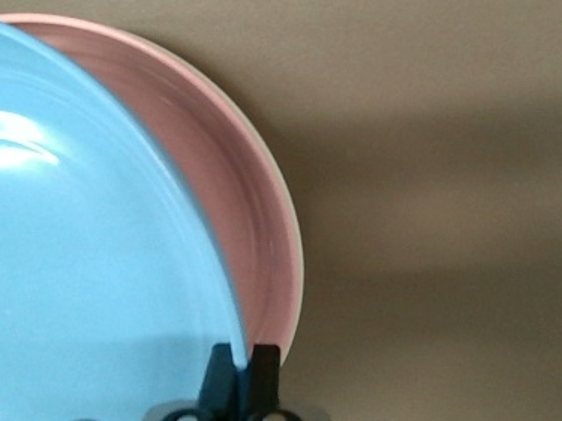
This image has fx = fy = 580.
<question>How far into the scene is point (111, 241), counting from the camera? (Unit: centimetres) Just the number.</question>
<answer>16.2</answer>
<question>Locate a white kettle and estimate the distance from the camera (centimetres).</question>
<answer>White kettle not found.</answer>
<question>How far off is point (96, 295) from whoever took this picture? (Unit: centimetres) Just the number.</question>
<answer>16.8</answer>
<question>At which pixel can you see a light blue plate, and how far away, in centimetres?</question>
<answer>(0, 259), 16.8 cm</answer>
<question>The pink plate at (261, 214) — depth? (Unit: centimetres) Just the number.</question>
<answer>22.9</answer>
